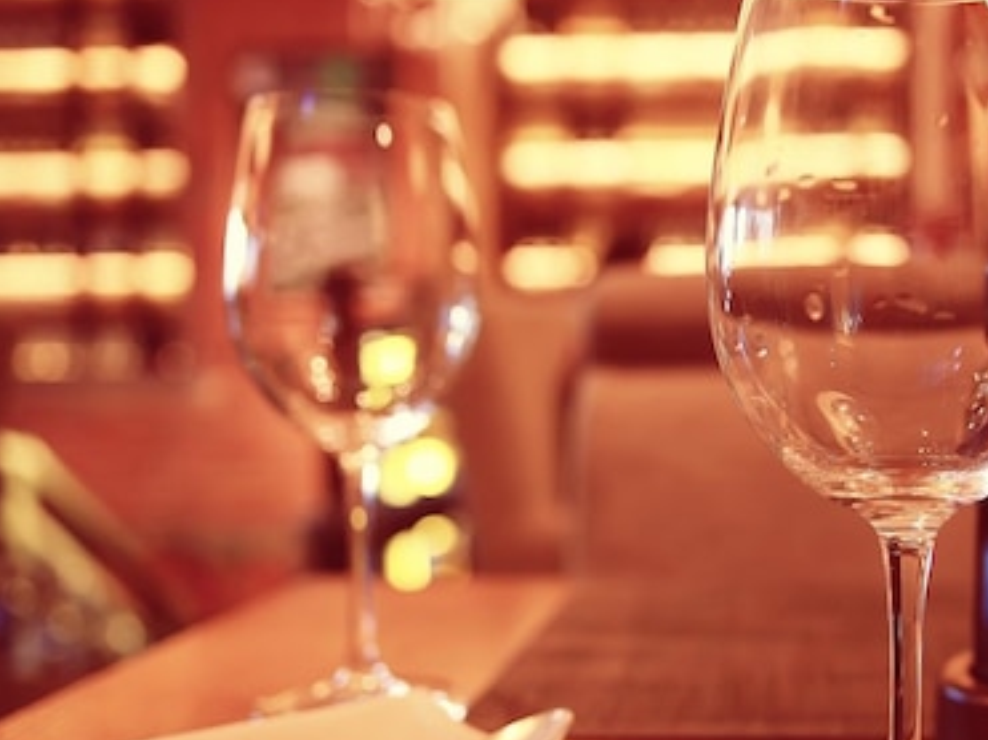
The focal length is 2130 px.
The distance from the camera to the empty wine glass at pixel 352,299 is 71.0 centimeters.
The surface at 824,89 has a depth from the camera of 48.0 centimeters.
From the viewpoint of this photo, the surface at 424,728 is 58.0 centimeters away.
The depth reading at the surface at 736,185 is 48.3 centimeters.
